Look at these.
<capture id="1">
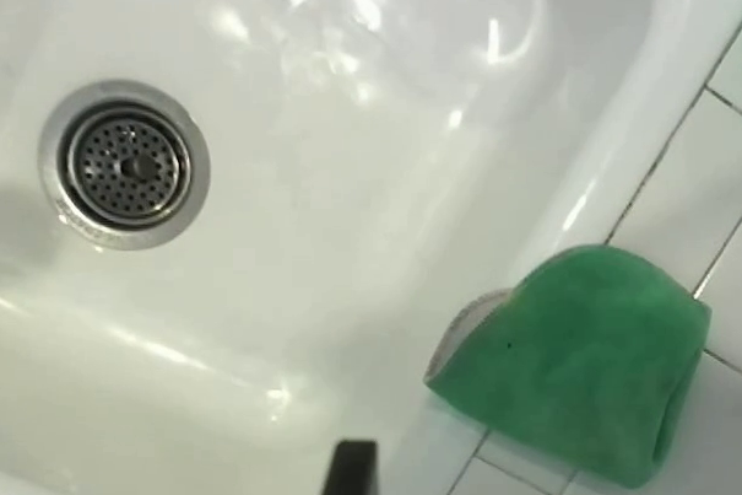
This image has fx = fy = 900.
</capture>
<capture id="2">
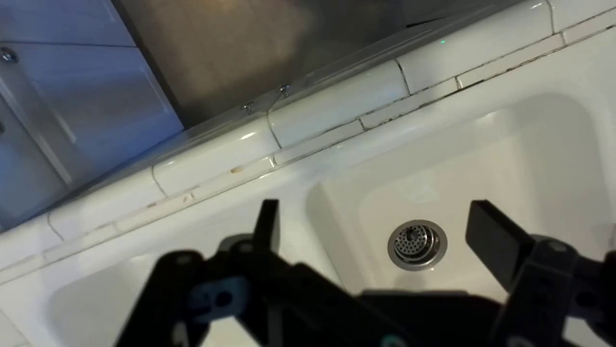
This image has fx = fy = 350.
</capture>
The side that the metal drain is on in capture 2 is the right.
